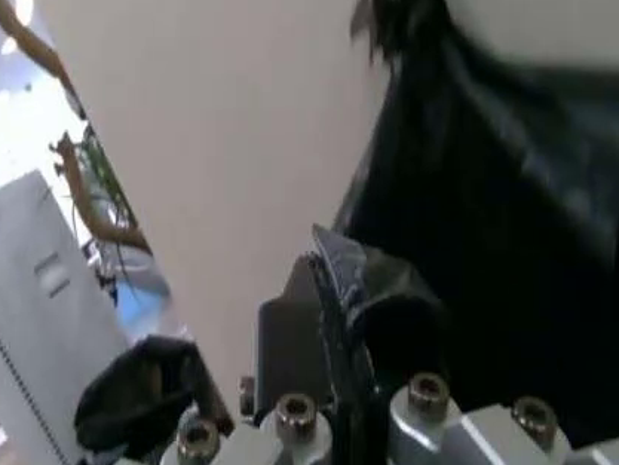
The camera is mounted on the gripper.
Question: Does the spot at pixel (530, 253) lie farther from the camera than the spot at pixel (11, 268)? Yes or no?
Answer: no

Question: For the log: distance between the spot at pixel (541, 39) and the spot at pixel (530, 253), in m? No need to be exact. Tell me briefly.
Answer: Roughly 0.12 m in a straight line.

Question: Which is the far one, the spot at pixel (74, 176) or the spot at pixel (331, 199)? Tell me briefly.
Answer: Probably the spot at pixel (74, 176).

